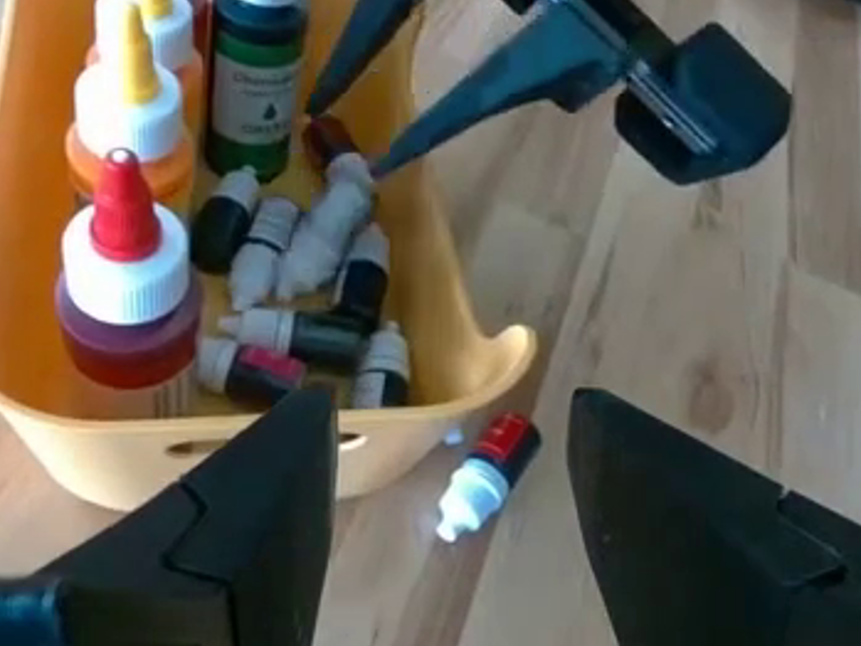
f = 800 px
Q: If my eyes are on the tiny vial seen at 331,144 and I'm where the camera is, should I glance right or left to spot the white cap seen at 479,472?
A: Right.
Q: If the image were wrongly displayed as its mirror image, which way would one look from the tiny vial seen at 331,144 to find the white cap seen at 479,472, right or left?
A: Left.
